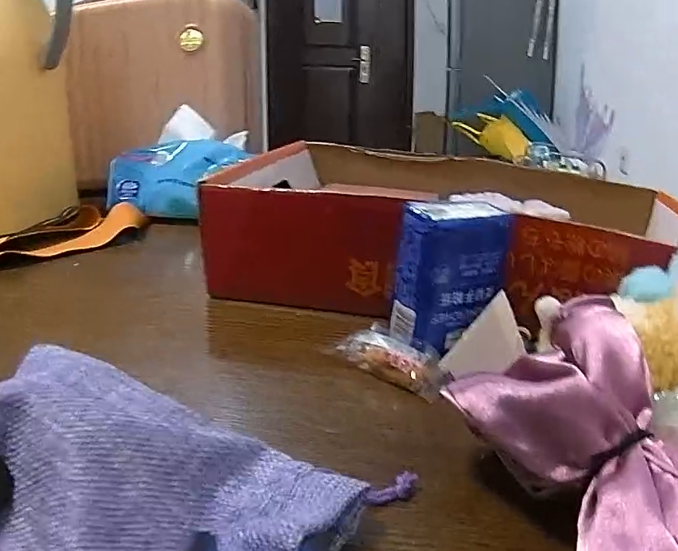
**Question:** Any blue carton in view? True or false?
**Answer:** true

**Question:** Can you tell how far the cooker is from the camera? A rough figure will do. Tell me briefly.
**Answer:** I don't see any cooker in this image.

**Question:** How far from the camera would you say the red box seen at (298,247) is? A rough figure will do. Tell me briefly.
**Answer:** The red box seen at (298,247) has a depth from the camera of 336 mm.

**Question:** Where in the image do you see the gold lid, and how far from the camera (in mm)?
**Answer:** No gold lid in view, so I can't say.

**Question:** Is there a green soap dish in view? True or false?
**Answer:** false

